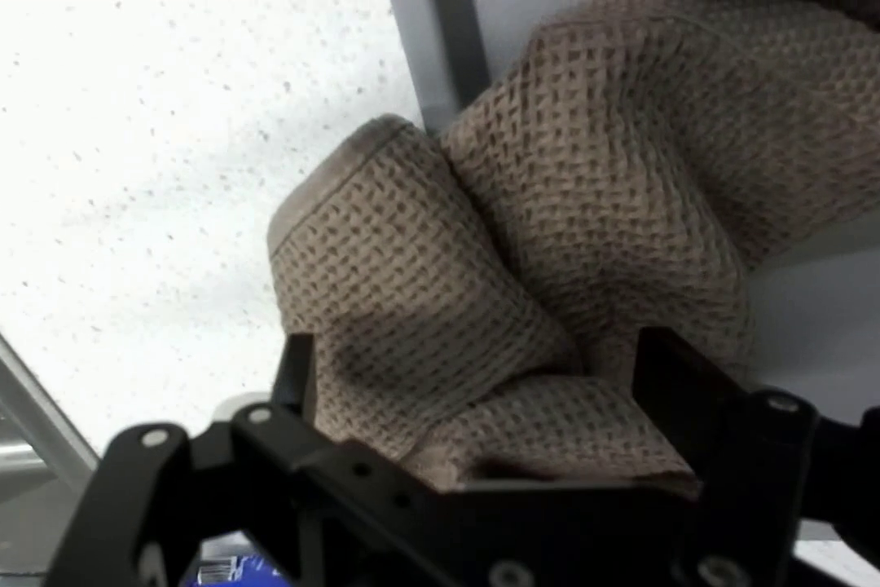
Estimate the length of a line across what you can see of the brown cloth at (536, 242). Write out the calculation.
Real size ≈ 15.6 cm
Opposite edges: (270, 259), (820, 226)
Apparent size = √((820 − 270)² + (259 − 226)²) = 551 px
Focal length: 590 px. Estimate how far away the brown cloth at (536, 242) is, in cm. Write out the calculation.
Distance = focal length × real size ÷ apparent size = 590 × 15.6 ÷ 551 = 16.7 cm
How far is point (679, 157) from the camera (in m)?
0.152
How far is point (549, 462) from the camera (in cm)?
16.8
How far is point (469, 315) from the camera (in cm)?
15.3
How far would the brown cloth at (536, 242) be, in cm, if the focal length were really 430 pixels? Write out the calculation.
Distance = focal length × real size ÷ apparent size = 430 × 15.6 ÷ 551 = 12.2 cm
